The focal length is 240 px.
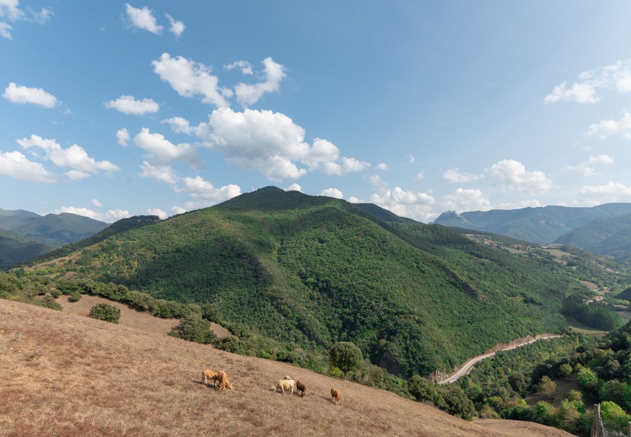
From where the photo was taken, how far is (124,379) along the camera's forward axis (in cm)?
1939

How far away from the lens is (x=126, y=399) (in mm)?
16547

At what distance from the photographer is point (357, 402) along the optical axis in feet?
89.6

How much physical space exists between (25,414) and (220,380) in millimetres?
12249

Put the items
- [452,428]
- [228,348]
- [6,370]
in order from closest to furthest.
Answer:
[6,370], [452,428], [228,348]

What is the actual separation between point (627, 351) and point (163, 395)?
3608 inches

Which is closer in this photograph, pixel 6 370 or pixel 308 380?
pixel 6 370

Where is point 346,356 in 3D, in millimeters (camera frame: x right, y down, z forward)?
(5194, 23187, 41219)

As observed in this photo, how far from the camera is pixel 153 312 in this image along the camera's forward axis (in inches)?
2312

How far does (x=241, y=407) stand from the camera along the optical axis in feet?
61.3

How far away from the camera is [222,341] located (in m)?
47.0

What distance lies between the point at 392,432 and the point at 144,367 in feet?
74.8

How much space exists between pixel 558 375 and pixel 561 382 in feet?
12.9

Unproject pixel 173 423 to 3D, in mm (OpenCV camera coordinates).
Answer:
(-8813, 12687, 15133)

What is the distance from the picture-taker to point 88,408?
14.4 metres

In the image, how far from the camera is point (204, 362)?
28781 millimetres

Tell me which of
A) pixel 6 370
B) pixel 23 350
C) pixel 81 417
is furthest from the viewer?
pixel 23 350

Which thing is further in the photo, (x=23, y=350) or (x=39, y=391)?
(x=23, y=350)

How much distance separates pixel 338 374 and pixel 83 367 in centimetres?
4361

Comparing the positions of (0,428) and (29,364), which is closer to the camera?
(0,428)

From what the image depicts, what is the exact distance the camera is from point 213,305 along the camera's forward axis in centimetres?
7125

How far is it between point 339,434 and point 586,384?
223 feet

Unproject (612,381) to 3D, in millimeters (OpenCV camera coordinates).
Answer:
(55566, 30436, 45719)
